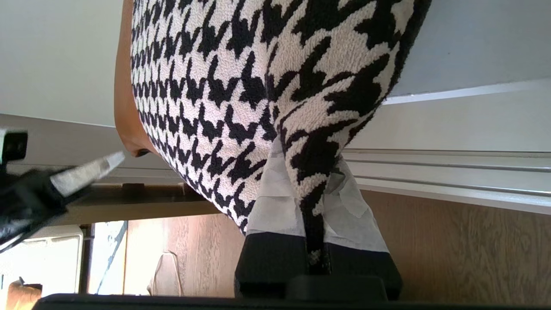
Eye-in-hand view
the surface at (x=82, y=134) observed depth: 0.572 m
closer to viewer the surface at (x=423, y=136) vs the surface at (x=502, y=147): The surface at (x=502, y=147)
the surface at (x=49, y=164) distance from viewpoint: 0.537 m
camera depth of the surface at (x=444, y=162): 0.613 m
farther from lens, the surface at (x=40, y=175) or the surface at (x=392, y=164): The surface at (x=392, y=164)
